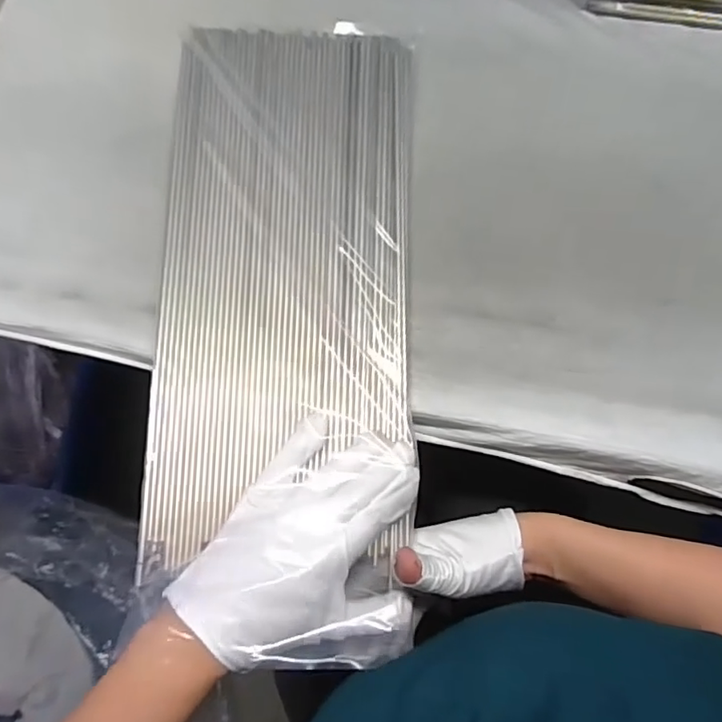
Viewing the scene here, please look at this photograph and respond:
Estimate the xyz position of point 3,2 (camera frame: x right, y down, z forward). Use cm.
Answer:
(-27.9, -27.9, 55.0)

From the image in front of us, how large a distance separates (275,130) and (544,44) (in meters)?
0.210

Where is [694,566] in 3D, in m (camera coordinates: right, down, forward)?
(0.204, 0.126, 0.326)

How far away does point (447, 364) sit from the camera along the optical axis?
0.403 m

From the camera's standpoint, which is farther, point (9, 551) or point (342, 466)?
point (9, 551)

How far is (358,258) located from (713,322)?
0.807 ft

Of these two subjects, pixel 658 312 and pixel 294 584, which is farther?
pixel 658 312

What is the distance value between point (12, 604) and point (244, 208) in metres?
0.843

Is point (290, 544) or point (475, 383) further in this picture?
point (475, 383)

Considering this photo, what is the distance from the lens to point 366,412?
38.9 cm

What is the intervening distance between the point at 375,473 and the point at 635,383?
0.187m

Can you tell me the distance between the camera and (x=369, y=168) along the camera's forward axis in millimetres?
444

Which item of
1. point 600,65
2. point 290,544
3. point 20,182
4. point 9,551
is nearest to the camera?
point 290,544

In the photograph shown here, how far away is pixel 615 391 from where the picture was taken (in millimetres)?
385

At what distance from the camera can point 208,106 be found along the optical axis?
46.8cm

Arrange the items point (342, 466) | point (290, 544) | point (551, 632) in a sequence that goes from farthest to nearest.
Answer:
point (342, 466) → point (290, 544) → point (551, 632)

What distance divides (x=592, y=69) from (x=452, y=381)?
9.99 inches

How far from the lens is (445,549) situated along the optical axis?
35.4 cm

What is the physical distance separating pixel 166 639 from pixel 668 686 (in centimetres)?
25.9

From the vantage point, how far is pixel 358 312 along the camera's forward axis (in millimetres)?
412

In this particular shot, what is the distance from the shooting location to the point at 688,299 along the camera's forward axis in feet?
1.267

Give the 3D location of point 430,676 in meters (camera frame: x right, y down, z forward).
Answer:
(0.037, 0.164, 0.283)

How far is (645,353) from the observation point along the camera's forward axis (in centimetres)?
38.8
